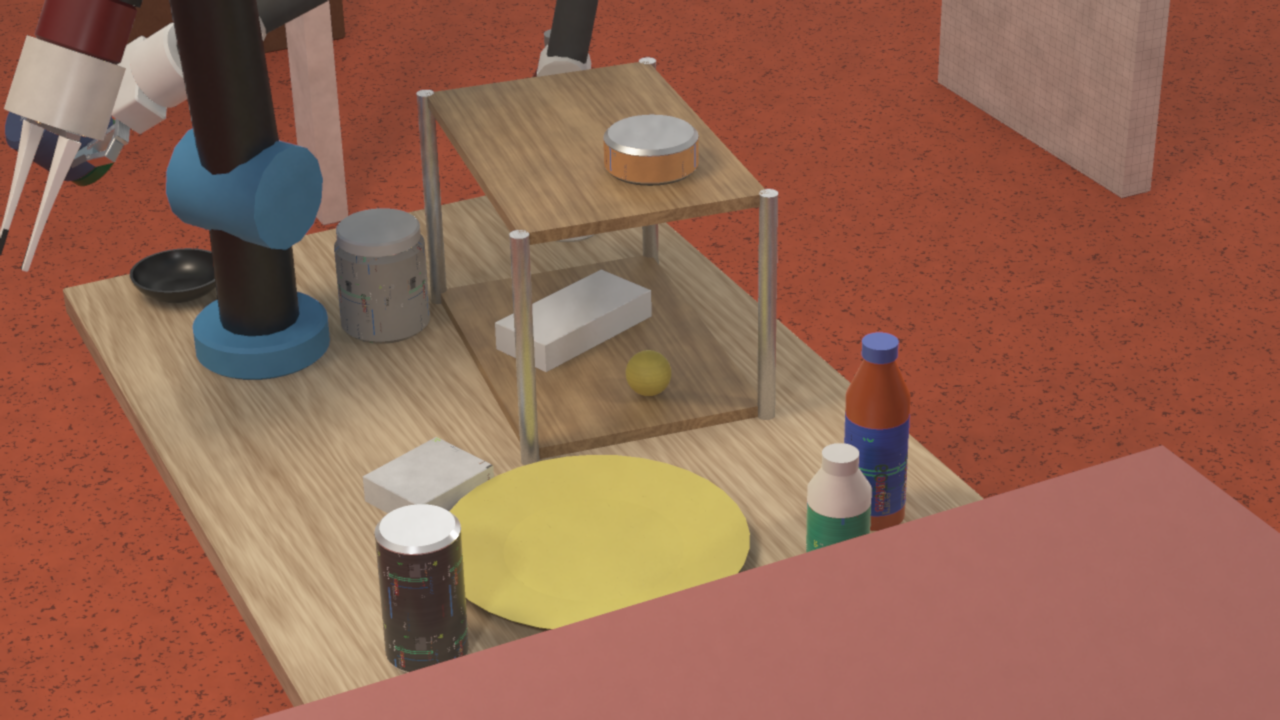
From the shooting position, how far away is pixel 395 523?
174.9 cm

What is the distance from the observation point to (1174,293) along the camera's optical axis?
363.9 cm

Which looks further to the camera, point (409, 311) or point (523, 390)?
point (409, 311)

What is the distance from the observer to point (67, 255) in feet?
12.546

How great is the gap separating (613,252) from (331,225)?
158.0 centimetres

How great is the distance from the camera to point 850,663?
99.0 cm

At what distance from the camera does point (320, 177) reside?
2163mm

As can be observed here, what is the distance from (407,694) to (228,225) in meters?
1.211

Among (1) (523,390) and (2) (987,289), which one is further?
(2) (987,289)

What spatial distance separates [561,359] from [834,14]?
8.835 feet

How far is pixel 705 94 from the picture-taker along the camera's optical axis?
14.351 feet

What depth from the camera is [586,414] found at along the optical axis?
2100 mm

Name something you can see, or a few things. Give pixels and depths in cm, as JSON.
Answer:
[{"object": "bottle", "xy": [880, 427], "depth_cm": 189.5}, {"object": "can", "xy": [421, 586], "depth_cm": 173.5}]

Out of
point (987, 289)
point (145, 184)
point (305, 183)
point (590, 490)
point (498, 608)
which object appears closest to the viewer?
point (498, 608)

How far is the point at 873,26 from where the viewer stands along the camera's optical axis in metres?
4.667

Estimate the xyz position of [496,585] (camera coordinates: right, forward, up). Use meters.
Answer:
(-0.118, 1.868, -0.185)

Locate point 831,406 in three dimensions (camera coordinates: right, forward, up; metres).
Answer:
(0.179, 2.128, -0.043)

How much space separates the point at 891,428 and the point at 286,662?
1.742 ft
